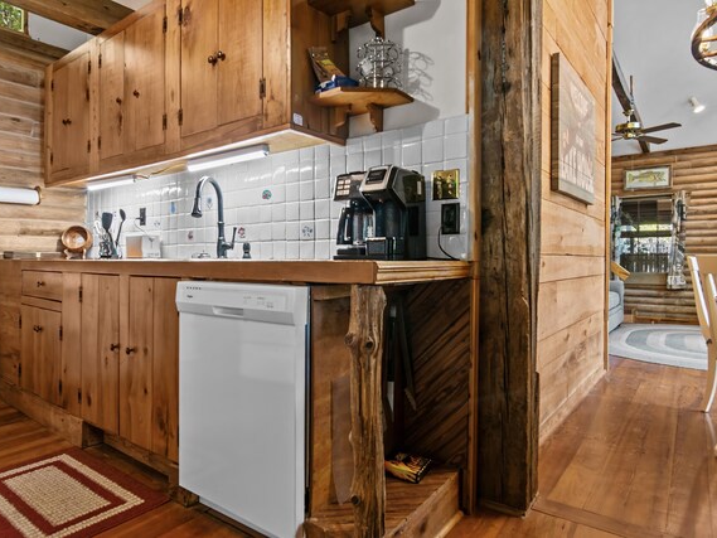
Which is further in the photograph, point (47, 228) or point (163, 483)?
point (47, 228)

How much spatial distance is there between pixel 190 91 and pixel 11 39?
1.88 m

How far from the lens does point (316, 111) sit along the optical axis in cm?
207

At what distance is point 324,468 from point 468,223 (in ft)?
3.38

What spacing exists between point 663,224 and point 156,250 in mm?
8290

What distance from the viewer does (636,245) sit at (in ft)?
27.3

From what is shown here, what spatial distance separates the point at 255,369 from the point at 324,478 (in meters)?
0.40

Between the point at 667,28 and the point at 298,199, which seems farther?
the point at 667,28

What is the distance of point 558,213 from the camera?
2.54 meters

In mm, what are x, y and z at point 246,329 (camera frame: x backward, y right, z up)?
(-1454, -360, -194)

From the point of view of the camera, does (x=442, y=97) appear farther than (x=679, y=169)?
No

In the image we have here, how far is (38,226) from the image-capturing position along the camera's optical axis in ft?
11.2

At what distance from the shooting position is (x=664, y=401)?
3.09 m

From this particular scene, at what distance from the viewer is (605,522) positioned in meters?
1.68

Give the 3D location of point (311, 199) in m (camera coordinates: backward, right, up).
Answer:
(-2.28, -0.23, 0.35)

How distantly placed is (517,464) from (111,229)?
3.20 meters

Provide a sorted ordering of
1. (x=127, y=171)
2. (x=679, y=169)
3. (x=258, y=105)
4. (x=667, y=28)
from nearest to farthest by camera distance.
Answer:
1. (x=258, y=105)
2. (x=127, y=171)
3. (x=667, y=28)
4. (x=679, y=169)

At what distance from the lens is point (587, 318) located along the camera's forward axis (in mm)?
3229

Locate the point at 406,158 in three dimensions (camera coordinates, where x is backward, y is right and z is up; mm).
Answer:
(-1969, 203, 475)

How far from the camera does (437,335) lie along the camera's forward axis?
1837 millimetres

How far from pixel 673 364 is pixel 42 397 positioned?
4.86m

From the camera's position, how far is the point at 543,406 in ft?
7.74

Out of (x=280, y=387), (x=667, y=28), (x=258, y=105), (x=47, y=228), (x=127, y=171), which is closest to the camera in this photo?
(x=280, y=387)
